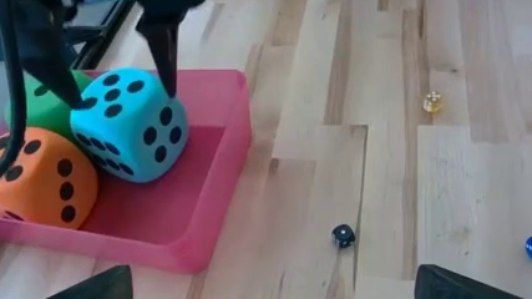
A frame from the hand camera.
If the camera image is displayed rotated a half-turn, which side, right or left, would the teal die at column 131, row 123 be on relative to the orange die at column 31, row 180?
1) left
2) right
1) left
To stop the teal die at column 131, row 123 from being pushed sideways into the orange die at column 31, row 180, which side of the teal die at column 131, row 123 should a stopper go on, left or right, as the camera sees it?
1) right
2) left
2) left
